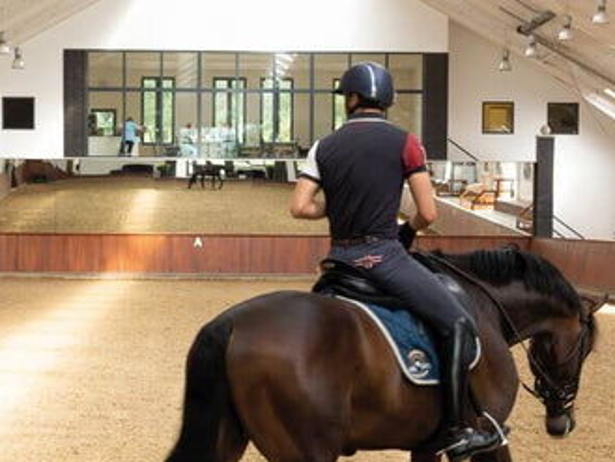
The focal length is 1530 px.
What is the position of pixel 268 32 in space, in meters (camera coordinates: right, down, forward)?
(-1.00, -5.01, 38.75)

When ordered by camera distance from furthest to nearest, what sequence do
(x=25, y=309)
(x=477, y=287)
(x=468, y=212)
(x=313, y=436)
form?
1. (x=468, y=212)
2. (x=25, y=309)
3. (x=477, y=287)
4. (x=313, y=436)

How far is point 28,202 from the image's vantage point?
3758 cm

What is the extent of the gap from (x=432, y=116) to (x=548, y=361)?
33854mm

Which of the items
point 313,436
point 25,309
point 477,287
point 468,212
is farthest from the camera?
point 468,212

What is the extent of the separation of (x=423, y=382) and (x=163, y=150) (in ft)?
111

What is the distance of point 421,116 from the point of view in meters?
39.4

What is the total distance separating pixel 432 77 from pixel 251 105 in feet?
15.3

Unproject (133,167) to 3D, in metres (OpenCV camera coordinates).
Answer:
(-4.36, -1.59, 38.22)

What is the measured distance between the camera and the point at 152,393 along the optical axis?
1232 centimetres

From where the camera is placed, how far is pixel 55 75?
1522 inches

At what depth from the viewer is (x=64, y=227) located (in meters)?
37.0

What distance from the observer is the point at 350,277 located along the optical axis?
5034 mm

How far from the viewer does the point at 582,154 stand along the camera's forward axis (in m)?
41.0

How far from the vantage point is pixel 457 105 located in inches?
1587

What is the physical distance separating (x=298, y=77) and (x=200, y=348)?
35.0 m

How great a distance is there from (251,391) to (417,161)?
1044mm

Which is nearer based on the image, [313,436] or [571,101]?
[313,436]

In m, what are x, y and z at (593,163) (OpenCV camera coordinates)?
(7.58, -1.79, 41.13)

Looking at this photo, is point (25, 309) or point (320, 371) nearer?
point (320, 371)

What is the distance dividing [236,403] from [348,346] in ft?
1.35

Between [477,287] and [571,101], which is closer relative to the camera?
[477,287]

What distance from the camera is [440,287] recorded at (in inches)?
199
